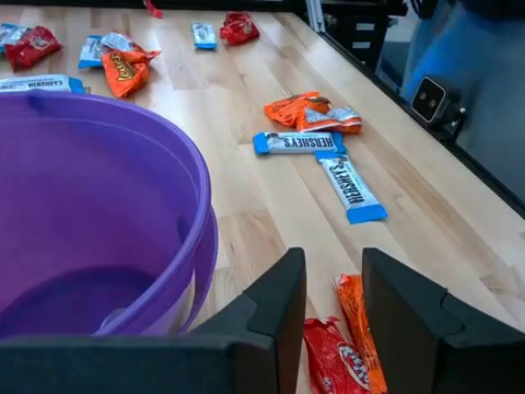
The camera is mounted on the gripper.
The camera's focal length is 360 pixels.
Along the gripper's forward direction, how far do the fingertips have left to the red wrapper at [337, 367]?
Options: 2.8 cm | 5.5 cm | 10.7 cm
5.5 cm
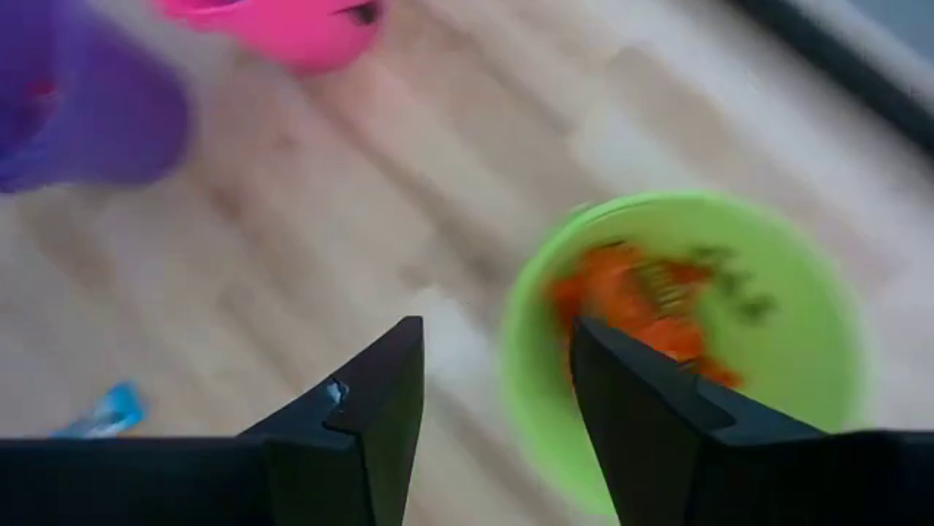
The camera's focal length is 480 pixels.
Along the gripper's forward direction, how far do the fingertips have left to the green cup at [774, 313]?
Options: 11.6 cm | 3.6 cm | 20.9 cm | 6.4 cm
11.6 cm
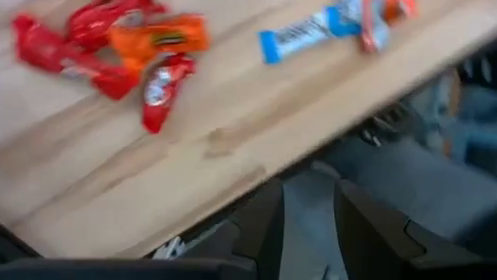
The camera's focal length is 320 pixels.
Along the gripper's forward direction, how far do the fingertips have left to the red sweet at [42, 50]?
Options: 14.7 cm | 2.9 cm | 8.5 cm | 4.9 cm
14.7 cm
